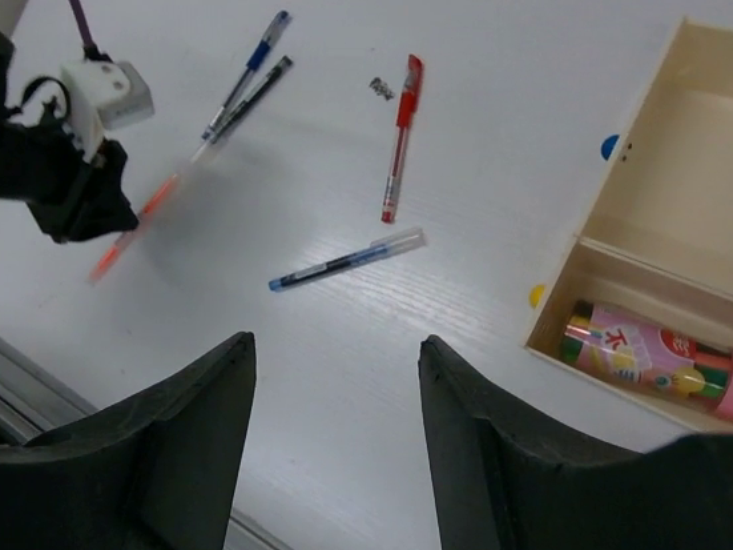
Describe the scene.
Several pens lie on a white table, and a black gripper on the left is at an orange-red one. On the right is a cream-coloured box with compartments, one holding a colourful pink-labelled cylinder. Two dark gripper fingers show at the bottom edge.

How far does the red pen at (399, 136) lie from the point of view of this shot? Reply in plain English.
About 0.446 meters.

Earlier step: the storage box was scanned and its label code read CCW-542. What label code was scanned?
The scanned label code was CCW-542.

depth check: the blue pen at (345, 259) beyond the pink cylinder at (665, 362)? True or false?
true

What's the depth to the spot at pixel (359, 29)? Reply in plain English.
The camera is 0.484 meters from the spot at pixel (359, 29).

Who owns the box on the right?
I can't tell from the photo who owns the box.

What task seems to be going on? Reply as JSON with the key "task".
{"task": "picking up pens from a table, perhaps to put them in the box"}

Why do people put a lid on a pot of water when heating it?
A lid traps heat and steam, so the water boils sooner.

